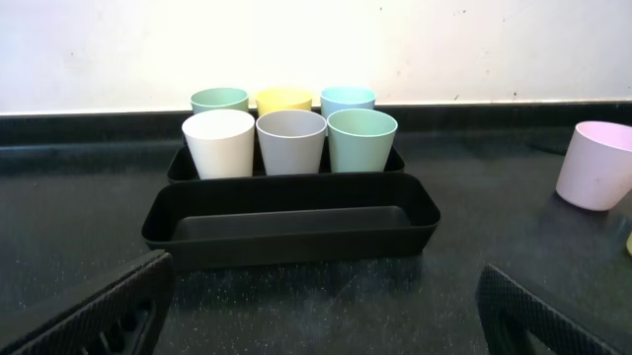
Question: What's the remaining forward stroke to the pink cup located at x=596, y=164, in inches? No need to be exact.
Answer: About 10 in along the axis.

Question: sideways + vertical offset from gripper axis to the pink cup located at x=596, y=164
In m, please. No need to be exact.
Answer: Move 0.29 m right and 0.06 m down.

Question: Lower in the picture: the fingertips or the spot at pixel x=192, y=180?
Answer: In the picture, the fingertips appear lower than the spot at pixel x=192, y=180.

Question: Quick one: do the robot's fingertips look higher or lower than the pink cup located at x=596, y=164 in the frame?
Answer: In the frame, the robot's fingertips appear lower than the pink cup located at x=596, y=164.

